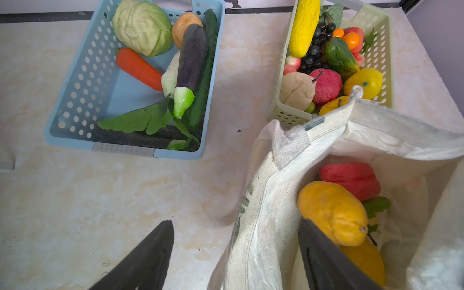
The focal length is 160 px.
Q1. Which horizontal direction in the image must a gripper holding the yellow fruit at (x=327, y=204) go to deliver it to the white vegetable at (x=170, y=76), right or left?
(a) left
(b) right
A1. (a)

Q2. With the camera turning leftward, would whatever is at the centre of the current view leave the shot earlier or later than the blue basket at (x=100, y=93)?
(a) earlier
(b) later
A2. (a)

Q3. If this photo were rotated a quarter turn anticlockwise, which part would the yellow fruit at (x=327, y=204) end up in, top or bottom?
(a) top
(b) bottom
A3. (a)

